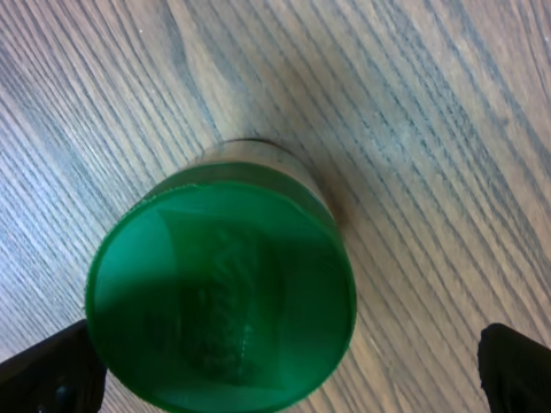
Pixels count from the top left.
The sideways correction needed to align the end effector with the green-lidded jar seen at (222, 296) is 0.018 m left.
